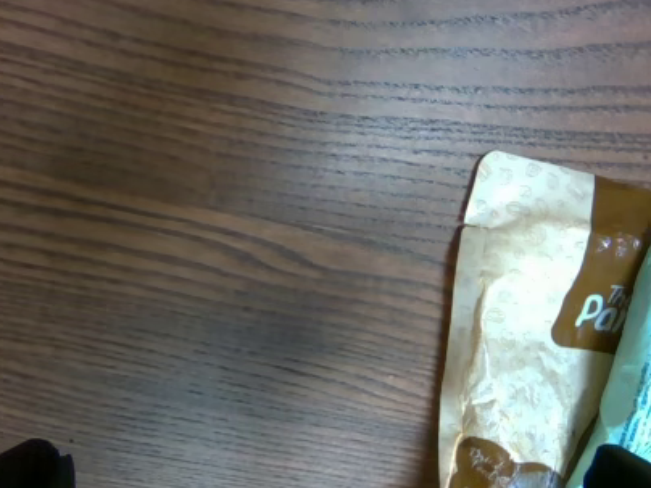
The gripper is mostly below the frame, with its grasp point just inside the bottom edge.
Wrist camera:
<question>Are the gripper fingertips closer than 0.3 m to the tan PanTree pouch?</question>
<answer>yes</answer>
